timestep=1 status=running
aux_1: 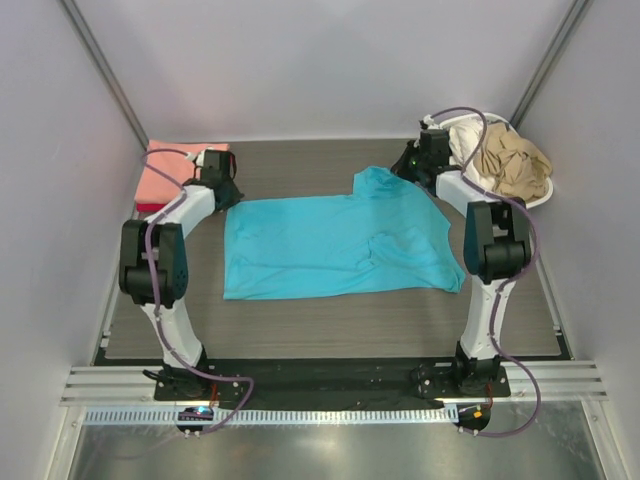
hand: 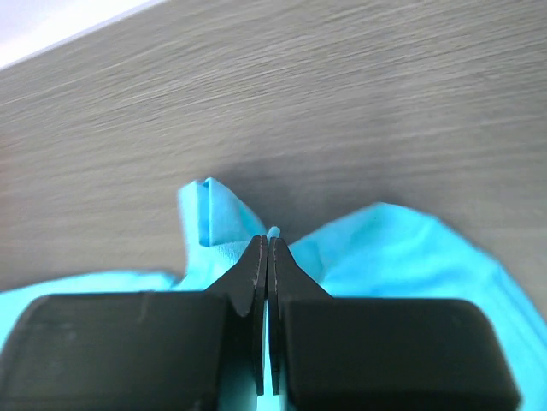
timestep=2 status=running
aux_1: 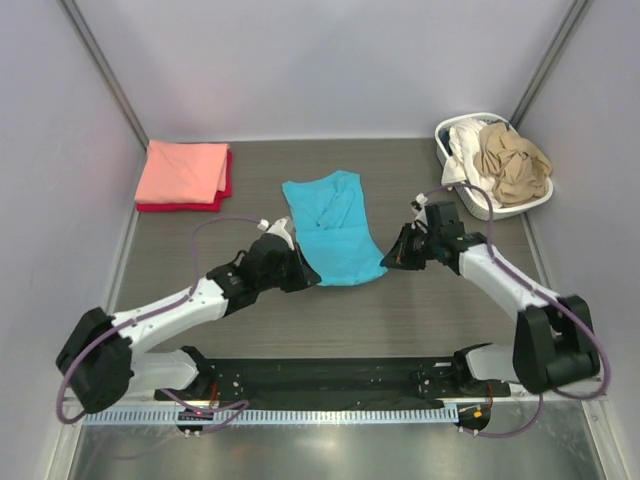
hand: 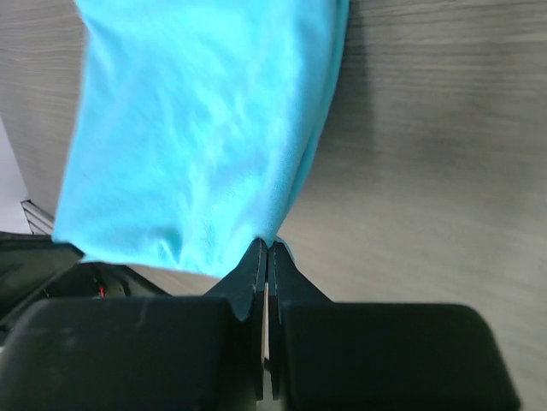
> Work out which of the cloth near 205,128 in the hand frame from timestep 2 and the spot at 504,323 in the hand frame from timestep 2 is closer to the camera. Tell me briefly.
The spot at 504,323 in the hand frame from timestep 2.
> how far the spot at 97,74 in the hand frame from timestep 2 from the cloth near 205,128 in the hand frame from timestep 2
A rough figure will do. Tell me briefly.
Best guess: 5 inches.
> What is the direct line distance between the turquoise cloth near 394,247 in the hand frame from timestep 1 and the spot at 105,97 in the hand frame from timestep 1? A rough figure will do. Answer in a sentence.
They're about 11 inches apart.
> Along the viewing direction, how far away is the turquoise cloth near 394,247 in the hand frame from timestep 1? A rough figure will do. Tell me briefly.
About 8 inches.
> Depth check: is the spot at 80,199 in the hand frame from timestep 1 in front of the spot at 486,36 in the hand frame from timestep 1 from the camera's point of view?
no
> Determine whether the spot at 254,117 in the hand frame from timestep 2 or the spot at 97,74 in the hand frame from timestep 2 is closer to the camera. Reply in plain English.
Closer: the spot at 254,117 in the hand frame from timestep 2
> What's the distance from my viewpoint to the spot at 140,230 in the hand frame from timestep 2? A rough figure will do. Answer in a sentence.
I'd estimate 9 inches.
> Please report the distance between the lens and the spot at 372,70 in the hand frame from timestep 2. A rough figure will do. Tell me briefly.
Around 7 inches.
